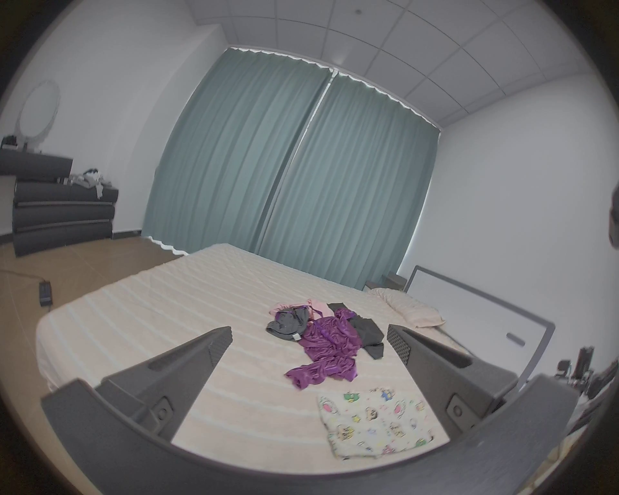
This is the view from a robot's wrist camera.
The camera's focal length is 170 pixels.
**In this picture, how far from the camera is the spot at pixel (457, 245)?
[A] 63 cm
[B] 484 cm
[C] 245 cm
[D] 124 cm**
D

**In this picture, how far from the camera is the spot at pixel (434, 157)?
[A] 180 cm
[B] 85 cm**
A

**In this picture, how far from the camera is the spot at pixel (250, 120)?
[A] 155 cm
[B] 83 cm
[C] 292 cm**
A

